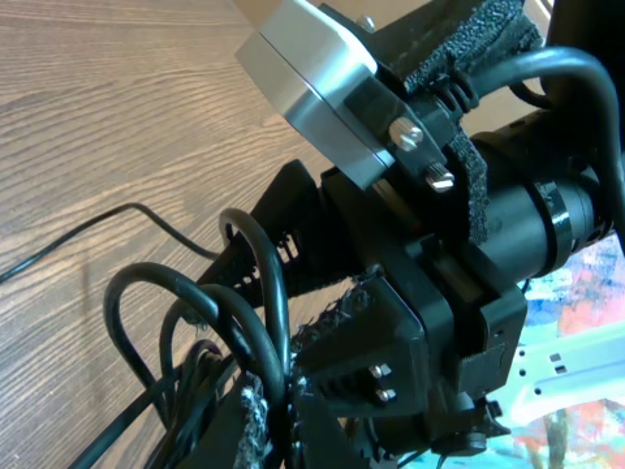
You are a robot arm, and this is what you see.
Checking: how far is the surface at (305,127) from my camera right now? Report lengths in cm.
10.2cm
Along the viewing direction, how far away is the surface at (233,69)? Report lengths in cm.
73.3cm
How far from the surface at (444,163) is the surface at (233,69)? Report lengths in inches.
27.3in
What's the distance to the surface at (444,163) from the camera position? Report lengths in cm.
11.7cm
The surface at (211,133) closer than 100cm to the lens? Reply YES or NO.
YES
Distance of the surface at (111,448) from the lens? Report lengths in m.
0.296m
